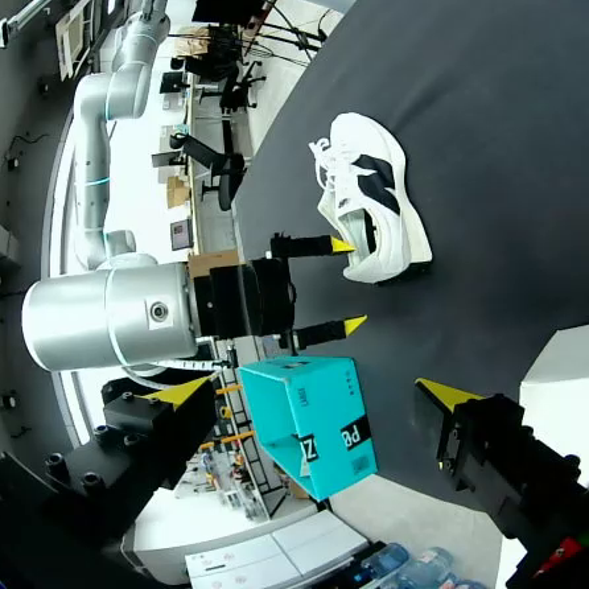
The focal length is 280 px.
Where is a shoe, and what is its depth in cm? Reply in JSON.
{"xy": [359, 163], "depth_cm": 36.8}
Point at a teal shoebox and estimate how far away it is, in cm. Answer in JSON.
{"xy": [304, 398], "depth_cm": 48.2}
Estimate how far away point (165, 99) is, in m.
3.384
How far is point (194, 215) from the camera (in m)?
2.809
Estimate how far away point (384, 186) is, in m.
0.357
